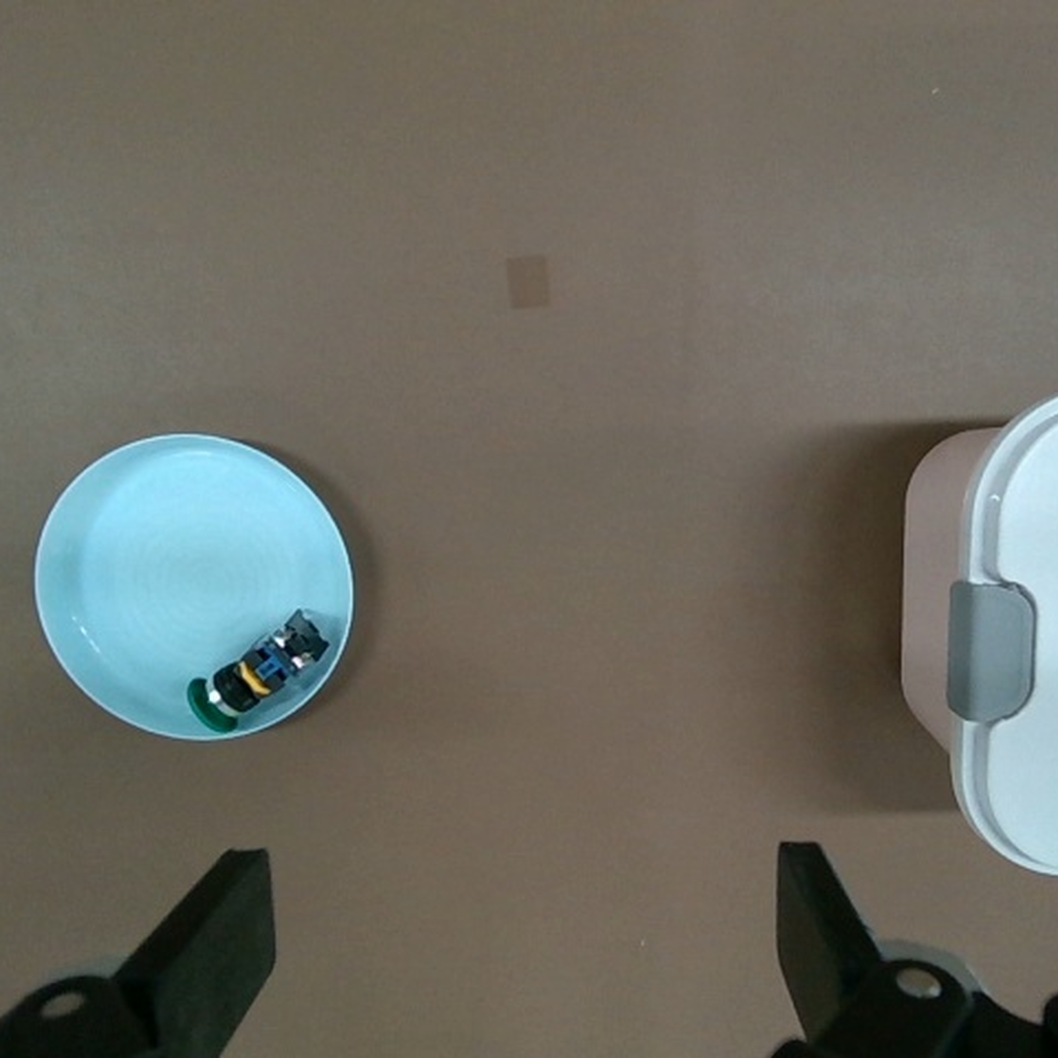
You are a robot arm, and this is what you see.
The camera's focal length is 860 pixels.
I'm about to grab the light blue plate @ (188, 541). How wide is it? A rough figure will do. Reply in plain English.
Side to side, the width of the light blue plate @ (188, 541) is about 7 inches.

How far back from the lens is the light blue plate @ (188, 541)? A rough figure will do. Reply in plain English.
In camera coordinates, the light blue plate @ (188, 541) has a depth of 20 inches.

